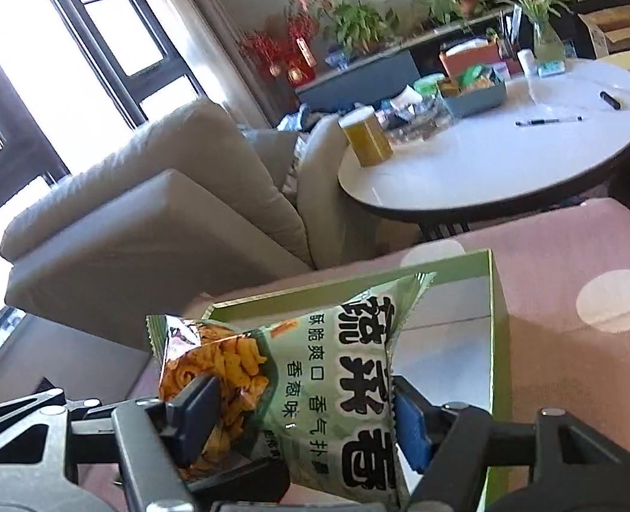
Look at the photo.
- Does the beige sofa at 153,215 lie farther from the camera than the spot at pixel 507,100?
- no
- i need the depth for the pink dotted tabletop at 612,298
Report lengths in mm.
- approx. 286 millimeters
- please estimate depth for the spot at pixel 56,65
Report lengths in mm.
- approx. 1510 millimeters
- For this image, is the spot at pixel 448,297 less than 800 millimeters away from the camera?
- yes
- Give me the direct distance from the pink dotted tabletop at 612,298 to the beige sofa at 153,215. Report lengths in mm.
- approx. 540 millimeters
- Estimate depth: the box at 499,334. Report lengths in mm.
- approx. 264 millimeters
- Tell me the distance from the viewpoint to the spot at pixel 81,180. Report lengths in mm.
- approx. 682 millimeters
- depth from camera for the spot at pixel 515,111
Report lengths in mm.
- approx. 873 millimeters
